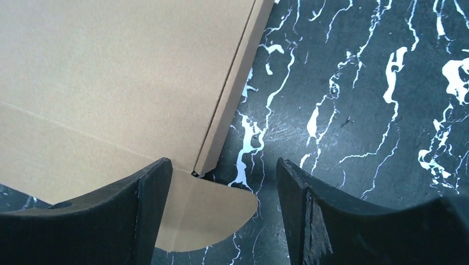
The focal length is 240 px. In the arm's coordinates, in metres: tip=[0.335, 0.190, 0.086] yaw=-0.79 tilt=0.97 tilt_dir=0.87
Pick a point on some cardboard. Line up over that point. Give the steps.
Cardboard: pixel (124, 71)
Where the gripper would land: (234, 160)
Offset right in the image ≈ -0.072 m
Offset up in the image ≈ 0.064 m
Image right, in the arm's axes = (cos(yaw), sin(yaw)) = (cos(-0.79), sin(-0.79)) = (0.704, -0.710)
Image up, in the arm's axes = (-sin(yaw), cos(yaw)) = (0.710, 0.704)
Move = offset right × image right + offset up × image up = -0.072 × (0.704, -0.710) + 0.064 × (0.710, 0.704) = (-0.005, 0.096) m
Target = tip + move = (0.335, 0.190) + (-0.005, 0.096) = (0.330, 0.286) m
Distance to move = √((-0.005)² + 0.096²) = 0.096 m
Lined up before the move (within 0.02 m)? 0.096 ≥ 0.02, so no
